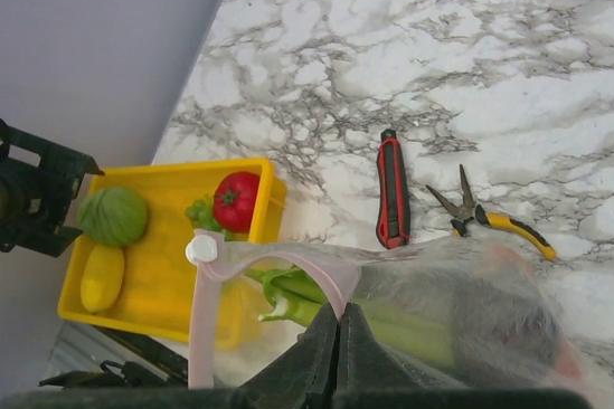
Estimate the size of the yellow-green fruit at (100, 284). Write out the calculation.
Actual size ≈ 10.5 cm
Opposite edges: (95, 312), (108, 246)
Apparent size = √((108 - 95)² + (312 - 246)²) = 67 px
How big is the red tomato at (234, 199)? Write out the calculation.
Actual size ≈ 7.6 cm
Opposite edges: (228, 230), (240, 173)
Apparent size = √((240 - 228)² + (230 - 173)²) = 58 px
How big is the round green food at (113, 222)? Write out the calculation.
Actual size ≈ 9.0 cm
Opposite edges: (113, 188), (113, 246)
Apparent size = 246 - 188 = 58 px
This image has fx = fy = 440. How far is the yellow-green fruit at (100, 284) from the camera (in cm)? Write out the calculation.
Depth = focal length · actual size / apparent size = 440 · 10.5 / 67 = 69.0 cm
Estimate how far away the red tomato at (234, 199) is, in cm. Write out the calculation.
Depth = focal length · actual size / apparent size = 440 · 7.6 / 58 = 57.7 cm
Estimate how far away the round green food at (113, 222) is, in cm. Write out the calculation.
Depth = focal length · actual size / apparent size = 440 · 9.0 / 58 = 68.3 cm
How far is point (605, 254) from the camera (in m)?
0.42
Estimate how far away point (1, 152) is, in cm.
50.2
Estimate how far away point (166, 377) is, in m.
0.64
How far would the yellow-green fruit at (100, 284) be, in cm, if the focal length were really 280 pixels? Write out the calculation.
Depth = focal length · actual size / apparent size = 280 · 10.5 / 67 = 43.9 cm
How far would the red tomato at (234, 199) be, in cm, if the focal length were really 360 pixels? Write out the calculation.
Depth = focal length · actual size / apparent size = 360 · 7.6 / 58 = 47.2 cm
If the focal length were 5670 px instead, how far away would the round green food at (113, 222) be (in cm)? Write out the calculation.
Depth = focal length · actual size / apparent size = 5670 · 9.0 / 58 = 879.8 cm
